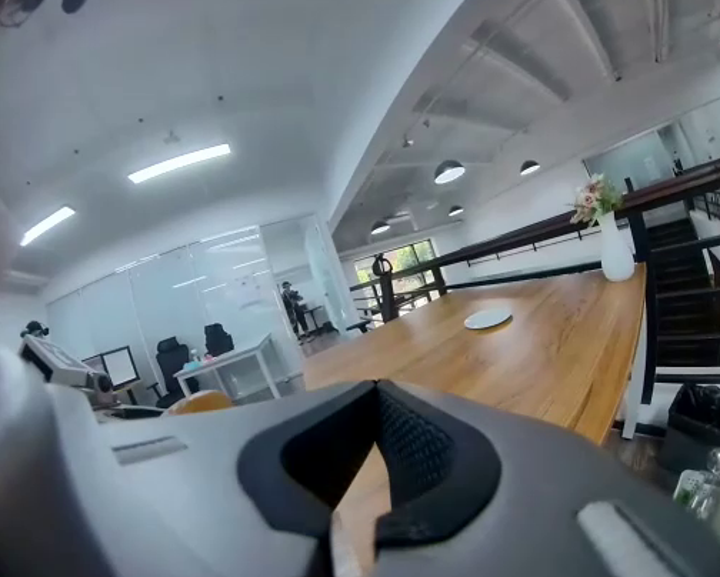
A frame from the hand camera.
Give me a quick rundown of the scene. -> The view is from a gripper in a bright, white-walled office with a wooden table in front of it. The table has a few items on it, with dark railings behind. On the left there are a white desk, black office chairs and glass panels.
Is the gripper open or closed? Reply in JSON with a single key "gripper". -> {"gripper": "open"}
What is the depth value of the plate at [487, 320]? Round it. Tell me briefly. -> 62 cm from the camera.
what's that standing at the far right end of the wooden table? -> It's a white vase with flowers in it.
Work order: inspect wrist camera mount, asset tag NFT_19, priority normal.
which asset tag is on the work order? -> The asset tag is NFT_19.
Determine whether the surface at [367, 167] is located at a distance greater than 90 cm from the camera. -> yes
